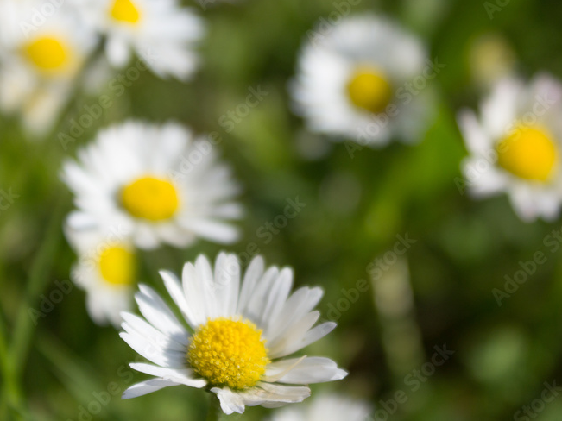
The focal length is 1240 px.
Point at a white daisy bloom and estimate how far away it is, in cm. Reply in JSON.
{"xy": [230, 336], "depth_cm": 12.1}
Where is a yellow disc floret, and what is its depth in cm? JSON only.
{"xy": [228, 353], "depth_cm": 12.0}
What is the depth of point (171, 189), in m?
0.151
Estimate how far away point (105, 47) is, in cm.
15.6
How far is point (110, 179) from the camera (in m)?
0.149
